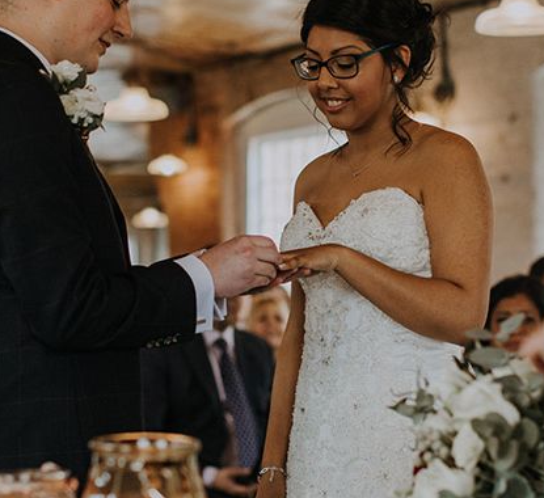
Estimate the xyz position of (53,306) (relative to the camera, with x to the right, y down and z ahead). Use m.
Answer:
(-0.34, 0.09, 2.23)

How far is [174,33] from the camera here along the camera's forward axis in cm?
1212

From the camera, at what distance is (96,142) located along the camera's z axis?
1957 cm

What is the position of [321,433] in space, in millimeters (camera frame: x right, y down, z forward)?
(109, 404, 3151)

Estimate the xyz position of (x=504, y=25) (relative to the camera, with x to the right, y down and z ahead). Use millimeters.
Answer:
(1200, -1156, 7454)

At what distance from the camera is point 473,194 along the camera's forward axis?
9.69 feet

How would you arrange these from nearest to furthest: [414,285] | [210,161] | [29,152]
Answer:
1. [29,152]
2. [414,285]
3. [210,161]

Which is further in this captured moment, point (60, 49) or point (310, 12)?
point (310, 12)

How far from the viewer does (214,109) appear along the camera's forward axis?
13.4 m

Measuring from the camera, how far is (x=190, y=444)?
170 cm

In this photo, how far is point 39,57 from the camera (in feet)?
8.28

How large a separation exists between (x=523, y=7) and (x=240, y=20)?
443 cm

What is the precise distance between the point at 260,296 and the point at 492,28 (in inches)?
84.6

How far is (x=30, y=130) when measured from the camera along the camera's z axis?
2.32 meters

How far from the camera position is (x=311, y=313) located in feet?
10.6

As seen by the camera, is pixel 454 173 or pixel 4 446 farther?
pixel 454 173

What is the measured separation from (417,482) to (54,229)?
0.73 metres

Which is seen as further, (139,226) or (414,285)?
(139,226)

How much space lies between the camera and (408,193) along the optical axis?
3064 millimetres

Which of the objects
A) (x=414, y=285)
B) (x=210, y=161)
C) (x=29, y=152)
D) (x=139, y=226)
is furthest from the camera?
(x=139, y=226)

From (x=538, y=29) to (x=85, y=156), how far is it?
17.8 ft

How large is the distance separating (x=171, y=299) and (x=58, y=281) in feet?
0.72

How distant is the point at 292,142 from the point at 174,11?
6.97 ft
